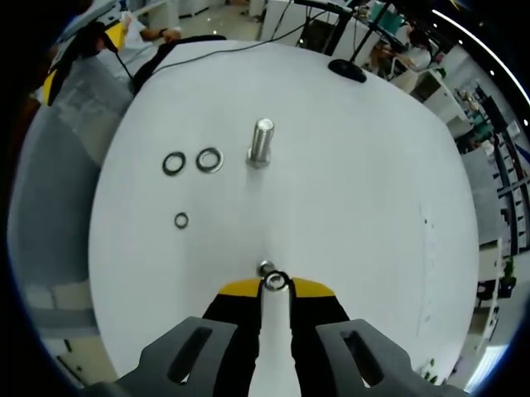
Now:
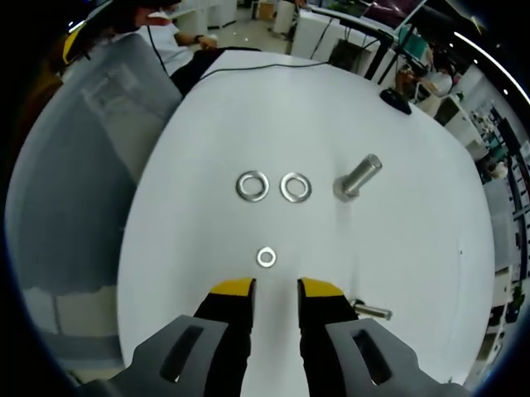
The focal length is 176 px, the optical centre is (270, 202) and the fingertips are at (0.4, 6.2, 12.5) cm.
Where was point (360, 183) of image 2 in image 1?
[263, 149]
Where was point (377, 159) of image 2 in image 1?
[269, 122]
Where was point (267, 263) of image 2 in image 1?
[183, 226]
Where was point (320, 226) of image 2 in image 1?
[229, 191]
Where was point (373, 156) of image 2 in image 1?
[265, 120]
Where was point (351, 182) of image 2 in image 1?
[257, 149]
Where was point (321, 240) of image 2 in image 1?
[230, 204]
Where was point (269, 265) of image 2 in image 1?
[184, 227]
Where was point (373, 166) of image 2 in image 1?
[264, 130]
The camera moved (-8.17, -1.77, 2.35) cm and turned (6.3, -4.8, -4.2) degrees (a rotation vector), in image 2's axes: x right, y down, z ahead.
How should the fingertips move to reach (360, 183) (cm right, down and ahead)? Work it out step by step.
Same point in image 1: (263, 149)
Lens distortion: too large to triangulate
Depth by eye ≈ 16.3 cm
Right of the camera ≈ 9.2 cm
Down from the camera ≈ -1.9 cm
Offset = (right, down, depth) - fingertips = (9.2, -1.9, 16.3) - (0.4, 6.2, 12.5) = (8.8, -8.1, 3.8) cm
Between the fingers? no
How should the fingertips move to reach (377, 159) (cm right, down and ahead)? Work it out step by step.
Same point in image 1: (269, 122)
Lens distortion: too large to triangulate
Depth by eye ≈ 14.0 cm
Right of the camera ≈ 10.0 cm
Down from the camera ≈ -4.0 cm
Offset = (right, down, depth) - fingertips = (10.0, -4.0, 14.0) - (0.4, 6.2, 12.5) = (9.6, -10.2, 1.5) cm
Between the fingers? no
